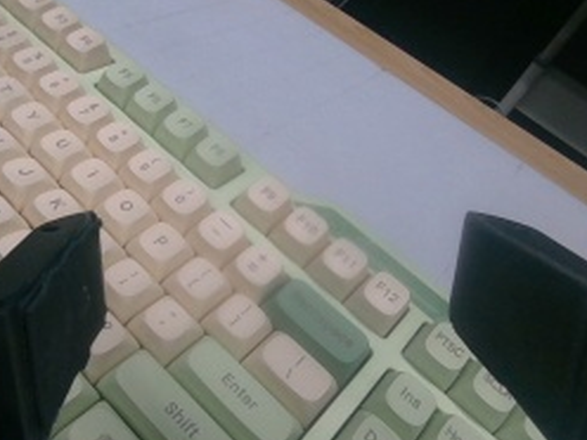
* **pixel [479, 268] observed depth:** 9.8 cm
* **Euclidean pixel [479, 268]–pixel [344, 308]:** 9.4 cm
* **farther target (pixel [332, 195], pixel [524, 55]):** Pixel [524, 55]
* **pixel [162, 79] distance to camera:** 29.3 cm
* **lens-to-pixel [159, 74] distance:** 29.6 cm
